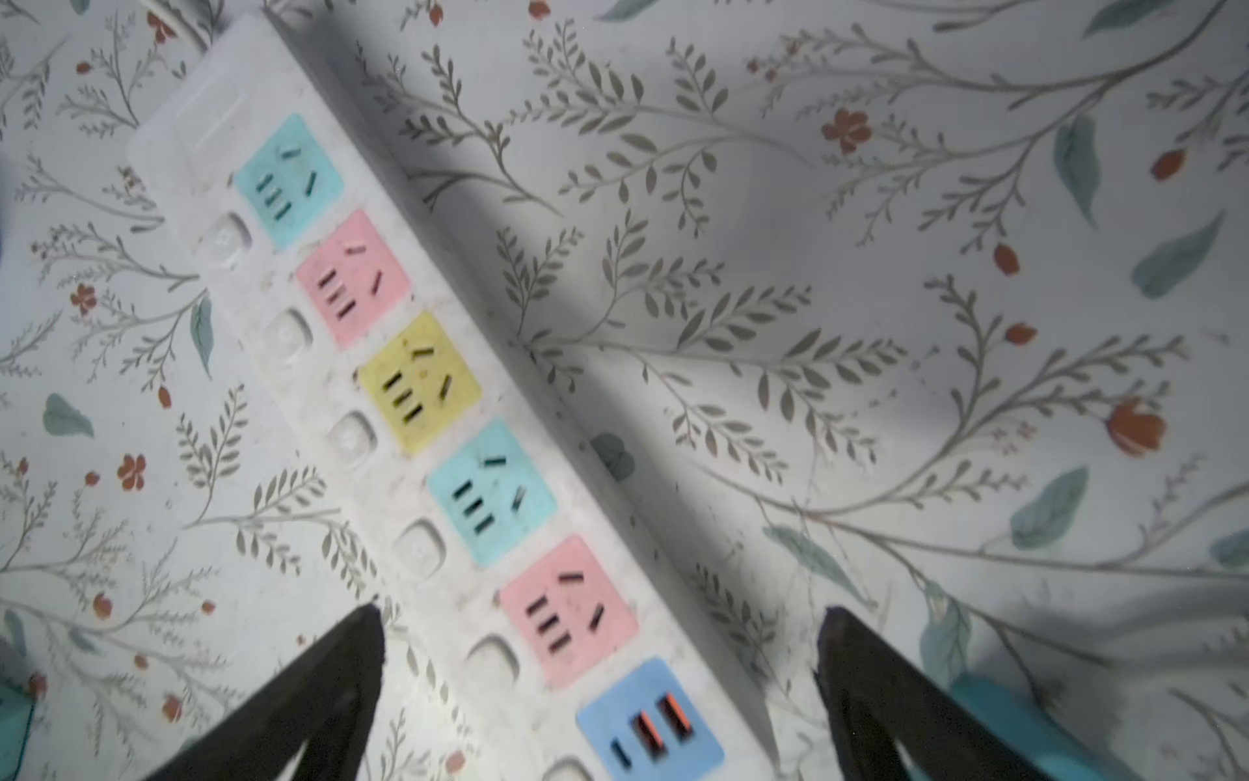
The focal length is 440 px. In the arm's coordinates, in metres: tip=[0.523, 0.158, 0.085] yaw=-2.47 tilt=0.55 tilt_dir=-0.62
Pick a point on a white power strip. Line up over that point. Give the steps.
White power strip: at (605, 687)
Where the gripper would land: (619, 563)
Gap right in the picture ≈ -0.004 m
Gap up in the picture ≈ -0.036 m
Picture right, in the arm's axes = (cos(yaw), sin(yaw)) = (cos(-2.47), sin(-2.47)) = (-0.783, -0.622)
Picture up, in the arm's axes = (-sin(yaw), cos(yaw)) = (0.622, -0.783)
Move = gap right * picture right + gap up * picture up = -0.004 * (-0.783, -0.622) + (-0.036) * (0.622, -0.783) = (-0.019, 0.031) m
New position = tip + move = (0.523, 0.158) + (-0.019, 0.031) = (0.504, 0.189) m
Length of the move = sqrt((-0.019)^2 + 0.031^2) = 0.036 m
Already lined up (within 0.02 m)? 0.036 >= 0.02, so no
